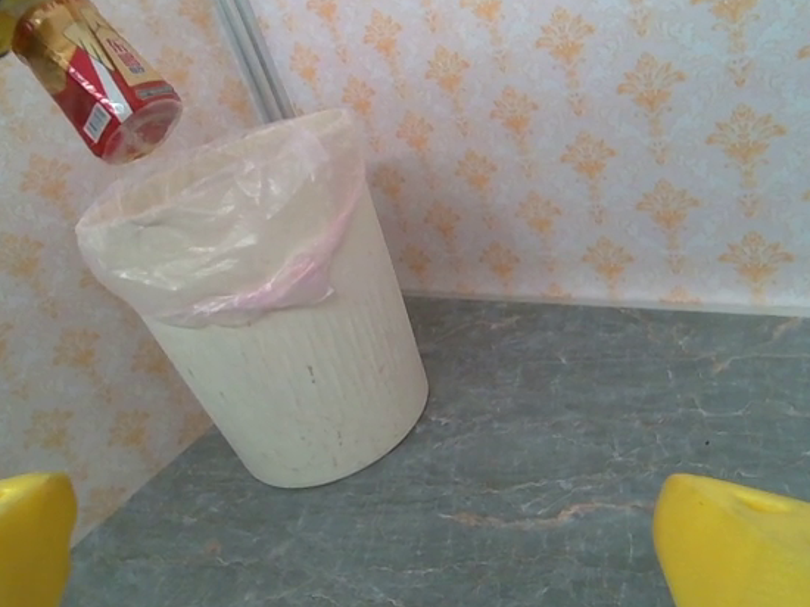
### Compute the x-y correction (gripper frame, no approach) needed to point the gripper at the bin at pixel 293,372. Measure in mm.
Shift 60 millimetres to the left and 203 millimetres down.

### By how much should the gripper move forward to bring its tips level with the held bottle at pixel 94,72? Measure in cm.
Estimated 29.2 centimetres.

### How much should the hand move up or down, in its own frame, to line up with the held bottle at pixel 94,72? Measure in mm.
Move the gripper 37 millimetres up.

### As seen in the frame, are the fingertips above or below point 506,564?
The fingertips appear above point 506,564 in the frame.

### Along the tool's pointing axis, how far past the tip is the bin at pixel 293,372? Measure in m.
Approx. 0.333 metres.

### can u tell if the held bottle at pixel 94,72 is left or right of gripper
I'm going with left.

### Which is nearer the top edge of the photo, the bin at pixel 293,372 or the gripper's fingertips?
The bin at pixel 293,372 is nearer the top of the photo than the gripper's fingertips.

